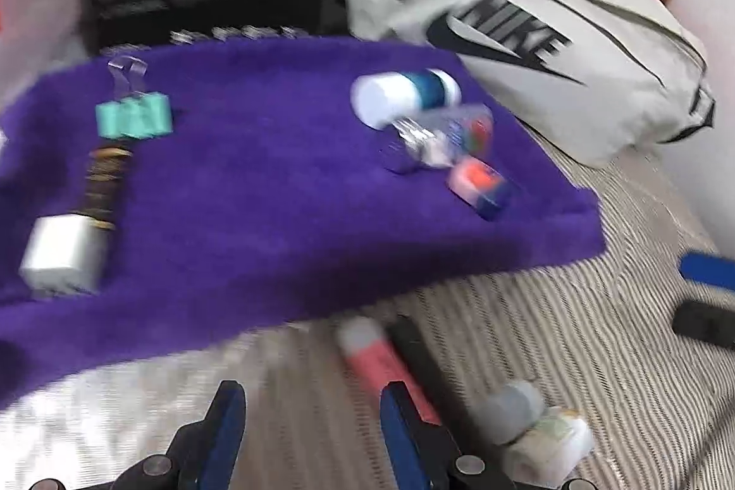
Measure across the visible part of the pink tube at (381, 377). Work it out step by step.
True size ≈ 1.8 cm
Opposite edges: (366, 388), (403, 364)
Apparent size = √((403 − 366)² + (388 − 364)²) = 44 px
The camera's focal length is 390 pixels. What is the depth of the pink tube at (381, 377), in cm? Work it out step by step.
Depth = focal length × true size ÷ apparent size = 390 × 1.8 ÷ 44 = 16.0 cm
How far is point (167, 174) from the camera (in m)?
0.199
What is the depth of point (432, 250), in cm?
15.4
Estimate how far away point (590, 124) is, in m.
0.253
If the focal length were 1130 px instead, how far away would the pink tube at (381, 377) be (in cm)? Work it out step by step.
Depth = focal length × true size ÷ apparent size = 1130 × 1.8 ÷ 44 = 46.2 cm
